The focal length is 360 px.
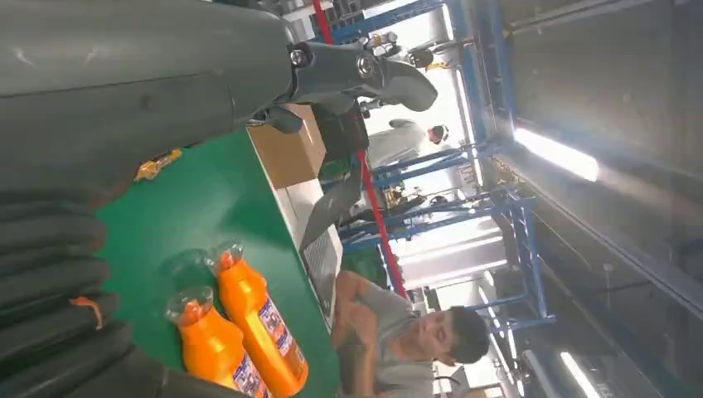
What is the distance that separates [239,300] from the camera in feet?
1.92

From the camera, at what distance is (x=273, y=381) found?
0.61 metres

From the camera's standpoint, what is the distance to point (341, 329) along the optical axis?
1181mm

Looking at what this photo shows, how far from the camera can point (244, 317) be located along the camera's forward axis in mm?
582

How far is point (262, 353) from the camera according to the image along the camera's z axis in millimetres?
593

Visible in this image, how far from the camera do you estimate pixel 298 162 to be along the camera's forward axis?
3.204ft

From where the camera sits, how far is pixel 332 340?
1.11 m

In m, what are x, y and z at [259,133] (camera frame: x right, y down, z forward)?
(-0.239, -0.179, 0.951)

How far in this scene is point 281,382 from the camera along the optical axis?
61.0 centimetres

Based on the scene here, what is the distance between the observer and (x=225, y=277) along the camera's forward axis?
0.59 metres
